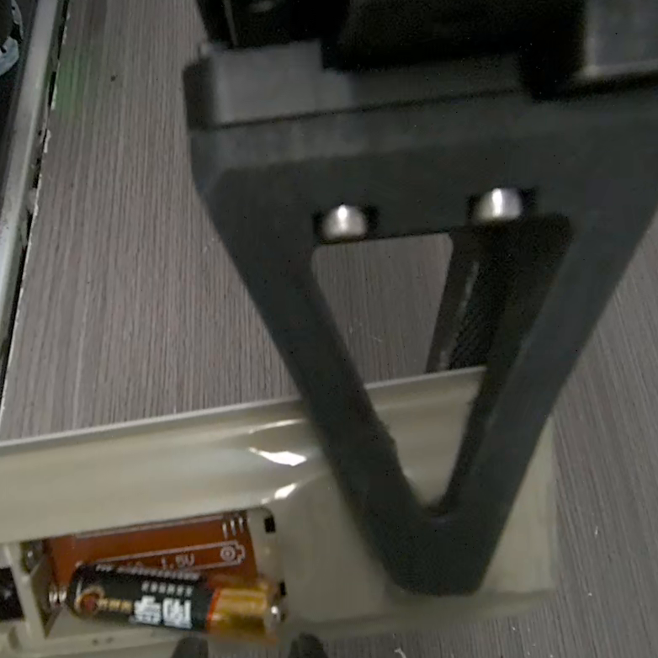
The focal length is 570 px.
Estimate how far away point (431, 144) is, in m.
0.074
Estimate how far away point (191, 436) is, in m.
0.108
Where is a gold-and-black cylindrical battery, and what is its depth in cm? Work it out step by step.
Position in the image: (191, 602)
Edge pixels: (61, 590), (281, 612)
Span in the image = sqrt((281 - 61)^2 + (612 - 590)^2) = 221 px
Actual span: about 4.4 cm
Depth = focal length * actual span / span in the image = 570 * 4.4 / 221 = 11.3 cm
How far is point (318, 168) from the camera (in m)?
0.076
